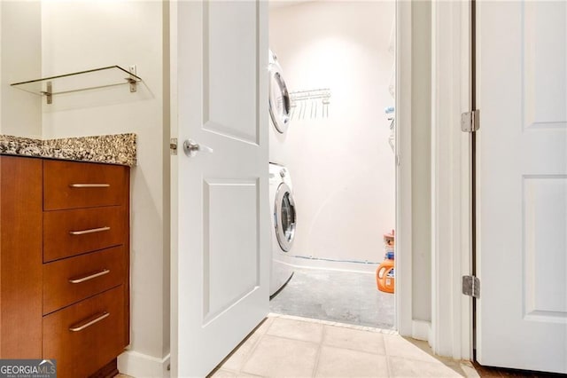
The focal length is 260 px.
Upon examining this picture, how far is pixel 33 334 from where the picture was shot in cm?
76

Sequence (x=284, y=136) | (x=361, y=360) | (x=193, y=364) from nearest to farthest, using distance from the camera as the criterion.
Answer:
(x=193, y=364) → (x=361, y=360) → (x=284, y=136)

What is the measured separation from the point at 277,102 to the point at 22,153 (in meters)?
1.72

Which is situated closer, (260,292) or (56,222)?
(56,222)

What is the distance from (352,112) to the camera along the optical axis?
2.49 meters

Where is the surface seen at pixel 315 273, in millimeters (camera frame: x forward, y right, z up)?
(2398, 300, -784)

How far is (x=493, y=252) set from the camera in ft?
3.49

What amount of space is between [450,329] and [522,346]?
241 millimetres

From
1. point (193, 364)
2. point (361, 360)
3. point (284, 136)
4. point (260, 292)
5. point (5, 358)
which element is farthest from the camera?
point (284, 136)

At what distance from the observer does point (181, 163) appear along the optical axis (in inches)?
33.9

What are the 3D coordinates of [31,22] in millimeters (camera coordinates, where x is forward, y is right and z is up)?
(1205, -1174, 773)

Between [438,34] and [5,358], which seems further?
[438,34]

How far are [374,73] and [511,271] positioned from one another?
197cm

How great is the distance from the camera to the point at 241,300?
4.08 feet

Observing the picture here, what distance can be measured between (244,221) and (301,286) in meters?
1.08

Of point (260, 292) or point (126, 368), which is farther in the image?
point (260, 292)

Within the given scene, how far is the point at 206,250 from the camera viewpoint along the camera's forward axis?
1010 mm

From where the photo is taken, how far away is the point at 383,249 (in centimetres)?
238

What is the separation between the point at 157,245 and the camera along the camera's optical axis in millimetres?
1028

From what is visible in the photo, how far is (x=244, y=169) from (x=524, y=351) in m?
1.39

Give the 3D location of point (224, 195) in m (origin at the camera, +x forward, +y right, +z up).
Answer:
(1.11, -0.25, -0.03)

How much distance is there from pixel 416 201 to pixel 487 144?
0.39m

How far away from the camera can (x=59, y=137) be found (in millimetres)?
1177
